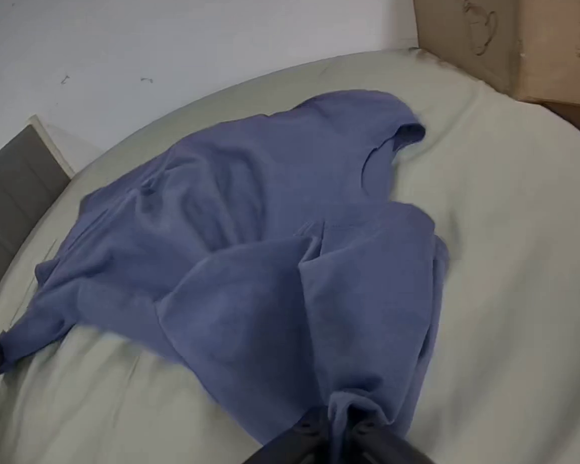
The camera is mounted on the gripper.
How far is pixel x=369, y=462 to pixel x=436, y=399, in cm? I'd say 8.5 cm.
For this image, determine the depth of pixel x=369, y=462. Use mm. Somewhere near 58 mm.
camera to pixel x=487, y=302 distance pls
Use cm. Roughly 14.4 cm from the viewpoint.
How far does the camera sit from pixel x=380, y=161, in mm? Maybe 267 mm.
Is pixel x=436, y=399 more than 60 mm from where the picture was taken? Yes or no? yes
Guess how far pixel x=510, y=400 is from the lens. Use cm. I'd say 9.9 cm.
